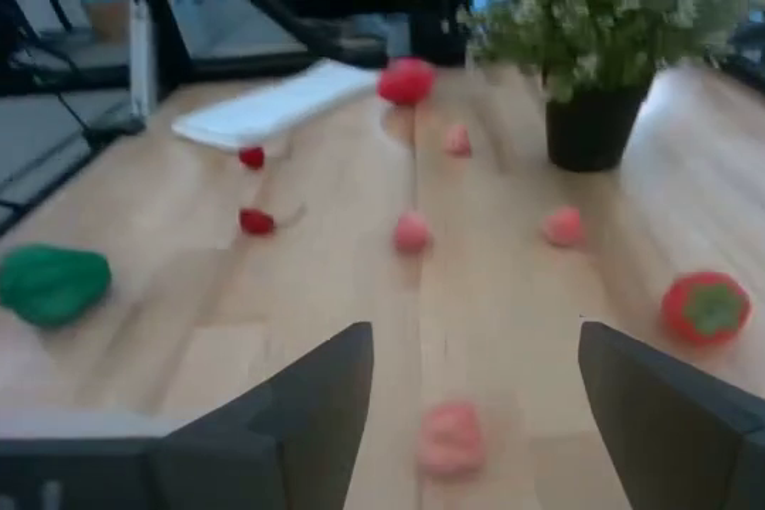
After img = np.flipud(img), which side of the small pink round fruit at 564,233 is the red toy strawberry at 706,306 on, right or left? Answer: right
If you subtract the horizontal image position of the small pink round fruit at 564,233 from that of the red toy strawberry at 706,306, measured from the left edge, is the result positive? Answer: yes
